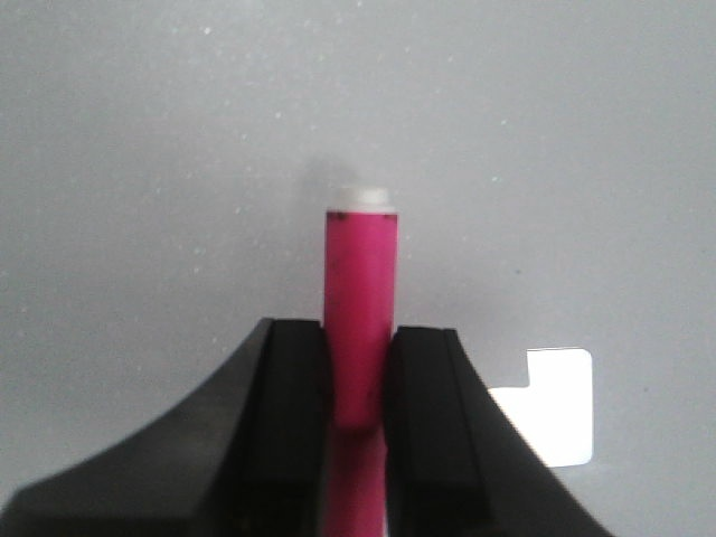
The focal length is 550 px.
viewer distance to the point at (x=251, y=78)	0.147 m
lens-to-point at (x=266, y=82) distance	0.147 m
range to the point at (x=364, y=22)	0.148 m
the point at (x=251, y=58) camera range	0.147 m
line length the point at (x=251, y=58) to the point at (x=479, y=83)	0.062 m
